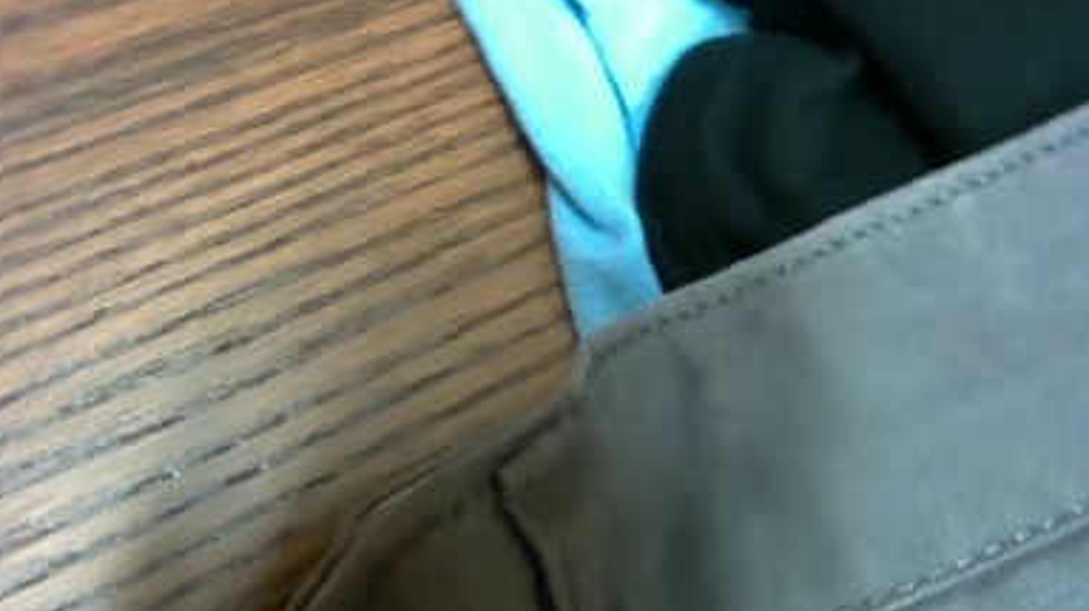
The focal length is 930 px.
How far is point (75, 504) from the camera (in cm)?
10.0
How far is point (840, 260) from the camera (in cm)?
11.0
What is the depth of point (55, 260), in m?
0.103
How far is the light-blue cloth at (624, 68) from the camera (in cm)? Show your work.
Actual span ≈ 3.2 cm
Endpoints: (512, 113), (742, 23)
Span in the image = √((742 − 512)² + (113 − 23)²) = 247 px
Distance = focal length × actual span / span in the image = 930 × 3.2 / 247 = 12.0 cm
